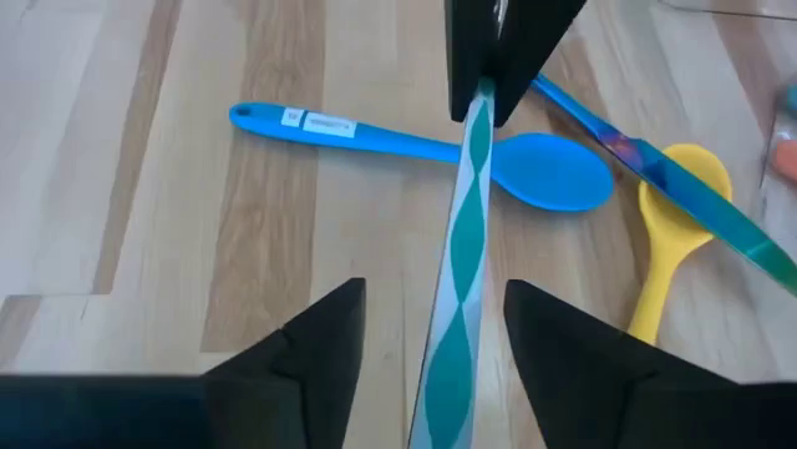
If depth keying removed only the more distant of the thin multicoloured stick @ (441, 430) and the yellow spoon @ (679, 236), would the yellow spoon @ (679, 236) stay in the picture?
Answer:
No.
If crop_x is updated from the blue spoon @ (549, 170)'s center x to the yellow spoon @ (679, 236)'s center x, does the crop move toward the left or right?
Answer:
Right.
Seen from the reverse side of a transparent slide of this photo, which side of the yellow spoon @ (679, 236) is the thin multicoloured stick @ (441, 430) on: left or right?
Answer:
Right.
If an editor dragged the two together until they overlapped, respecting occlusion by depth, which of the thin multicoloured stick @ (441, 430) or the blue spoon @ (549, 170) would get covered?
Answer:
The blue spoon.
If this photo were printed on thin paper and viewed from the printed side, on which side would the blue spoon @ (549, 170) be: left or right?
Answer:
Right.
